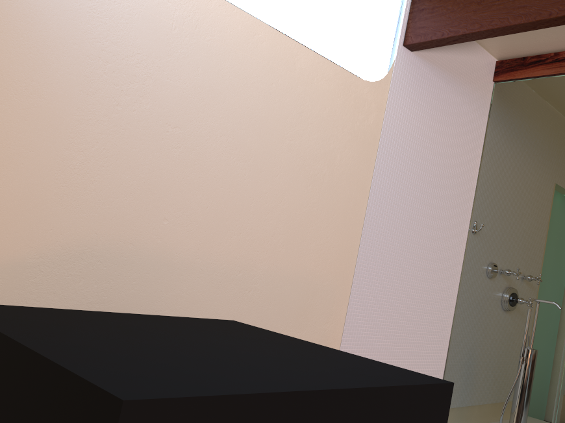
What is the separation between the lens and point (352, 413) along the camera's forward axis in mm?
1074

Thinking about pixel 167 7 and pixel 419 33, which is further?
pixel 419 33

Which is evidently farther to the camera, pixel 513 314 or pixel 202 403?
pixel 513 314

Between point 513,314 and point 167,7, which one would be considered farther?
point 513,314

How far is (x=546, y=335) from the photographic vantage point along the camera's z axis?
3.17 metres

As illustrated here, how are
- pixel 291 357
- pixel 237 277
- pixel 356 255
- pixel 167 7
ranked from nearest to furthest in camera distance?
pixel 291 357 < pixel 167 7 < pixel 237 277 < pixel 356 255

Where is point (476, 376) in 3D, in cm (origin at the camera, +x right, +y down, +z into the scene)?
(115, 98, 340)

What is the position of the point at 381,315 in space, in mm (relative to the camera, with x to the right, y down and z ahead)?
(524, 552, 3033)

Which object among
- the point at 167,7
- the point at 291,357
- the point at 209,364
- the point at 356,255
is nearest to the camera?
the point at 209,364

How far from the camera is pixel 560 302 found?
124 inches

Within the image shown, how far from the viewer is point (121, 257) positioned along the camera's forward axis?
1.95m

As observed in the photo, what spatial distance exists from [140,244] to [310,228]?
0.87 m

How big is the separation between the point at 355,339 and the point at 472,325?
98 centimetres

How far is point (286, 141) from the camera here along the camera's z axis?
247cm

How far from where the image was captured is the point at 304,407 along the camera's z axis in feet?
3.21

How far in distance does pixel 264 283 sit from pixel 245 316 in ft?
0.52

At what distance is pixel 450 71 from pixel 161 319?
2.47 m

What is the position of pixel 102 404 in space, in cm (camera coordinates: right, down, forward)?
(-24, 26, 76)

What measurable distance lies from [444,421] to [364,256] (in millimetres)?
1589

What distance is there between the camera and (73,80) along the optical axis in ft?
5.92

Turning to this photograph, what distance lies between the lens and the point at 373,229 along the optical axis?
9.60 feet

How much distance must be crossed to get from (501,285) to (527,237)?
32cm

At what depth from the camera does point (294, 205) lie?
2.52 meters
